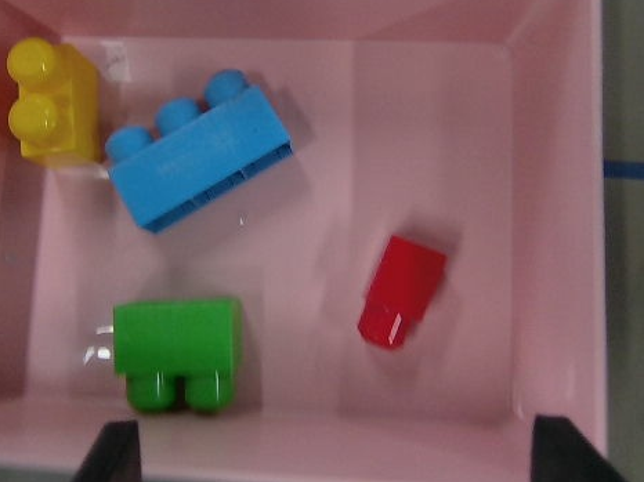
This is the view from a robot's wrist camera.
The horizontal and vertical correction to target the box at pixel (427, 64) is 7.4 cm right and 11.5 cm up.
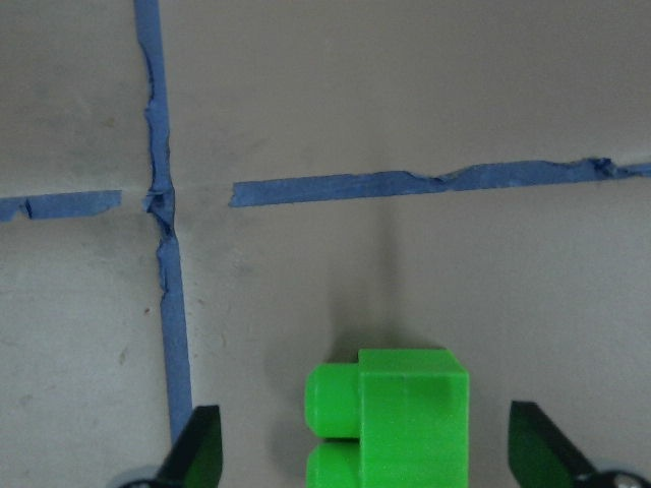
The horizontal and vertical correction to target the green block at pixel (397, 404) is 1.2 cm right and 0.1 cm up.
